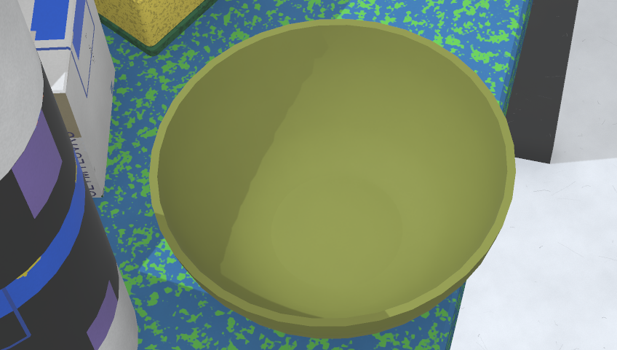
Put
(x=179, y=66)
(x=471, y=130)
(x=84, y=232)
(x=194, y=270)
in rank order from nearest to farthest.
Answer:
(x=84, y=232) → (x=194, y=270) → (x=471, y=130) → (x=179, y=66)

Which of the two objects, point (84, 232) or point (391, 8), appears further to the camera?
point (391, 8)

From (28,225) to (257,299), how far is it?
0.13 metres

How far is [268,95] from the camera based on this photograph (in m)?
0.52

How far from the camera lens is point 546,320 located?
1.19 metres

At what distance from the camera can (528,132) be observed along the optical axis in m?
1.24

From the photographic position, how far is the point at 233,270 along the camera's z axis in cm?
49.1

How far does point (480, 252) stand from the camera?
1.456 feet

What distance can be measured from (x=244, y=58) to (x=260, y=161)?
0.04m

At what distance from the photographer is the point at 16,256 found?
1.226 feet

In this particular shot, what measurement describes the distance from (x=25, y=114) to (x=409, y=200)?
202 millimetres

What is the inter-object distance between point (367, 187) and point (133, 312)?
0.342 ft

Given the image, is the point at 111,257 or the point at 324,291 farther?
the point at 324,291

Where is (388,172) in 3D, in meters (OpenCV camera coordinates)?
(0.032, -0.001, 0.520)

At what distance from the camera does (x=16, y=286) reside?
1.257 ft

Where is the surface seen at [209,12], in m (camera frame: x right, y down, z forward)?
(-0.043, -0.071, 0.577)

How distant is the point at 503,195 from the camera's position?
0.46 meters
